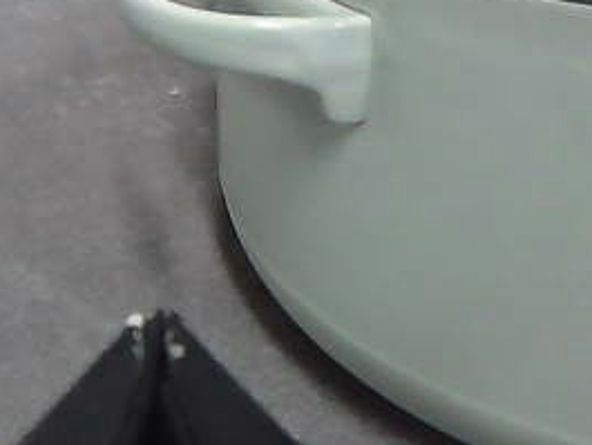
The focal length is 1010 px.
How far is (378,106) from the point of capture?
20.2cm

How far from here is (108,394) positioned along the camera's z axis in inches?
4.18

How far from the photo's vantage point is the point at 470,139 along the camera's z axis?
0.194 meters

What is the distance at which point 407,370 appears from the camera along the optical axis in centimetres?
23.4

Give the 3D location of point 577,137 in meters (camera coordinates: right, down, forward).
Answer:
(0.048, -0.015, 0.184)

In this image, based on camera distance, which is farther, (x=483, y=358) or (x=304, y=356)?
(x=304, y=356)

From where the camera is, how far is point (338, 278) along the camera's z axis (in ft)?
0.784

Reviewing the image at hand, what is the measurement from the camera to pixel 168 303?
0.314 metres

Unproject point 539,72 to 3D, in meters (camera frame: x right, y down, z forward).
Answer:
(0.042, -0.026, 0.181)

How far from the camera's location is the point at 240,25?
0.194 metres

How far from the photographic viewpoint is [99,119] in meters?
0.400

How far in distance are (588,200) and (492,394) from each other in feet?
0.176

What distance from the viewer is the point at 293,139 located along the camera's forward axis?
0.230 meters

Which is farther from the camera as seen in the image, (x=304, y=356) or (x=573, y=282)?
(x=304, y=356)

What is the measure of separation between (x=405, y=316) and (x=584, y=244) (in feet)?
0.150

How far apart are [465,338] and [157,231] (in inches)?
5.87

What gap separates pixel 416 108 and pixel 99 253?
16.4 centimetres

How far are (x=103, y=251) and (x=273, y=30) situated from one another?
15.9 centimetres

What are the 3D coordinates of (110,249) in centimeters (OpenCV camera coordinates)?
(-6.2, 0.9, 33.5)
